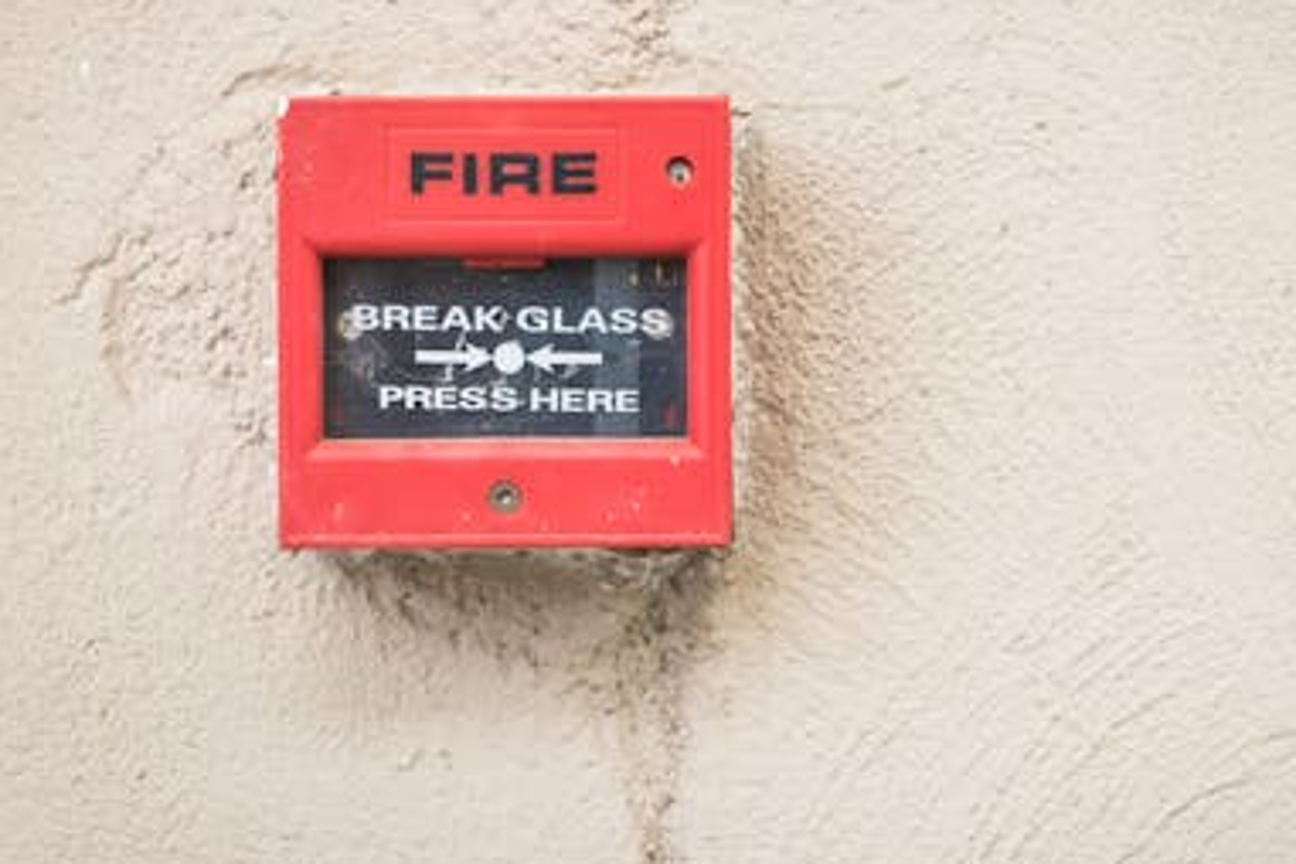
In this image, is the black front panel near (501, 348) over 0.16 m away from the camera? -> yes
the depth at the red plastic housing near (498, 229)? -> about 0.322 m
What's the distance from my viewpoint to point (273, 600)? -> about 0.358 m
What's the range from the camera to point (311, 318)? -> about 0.321 m
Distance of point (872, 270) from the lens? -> about 0.358 m
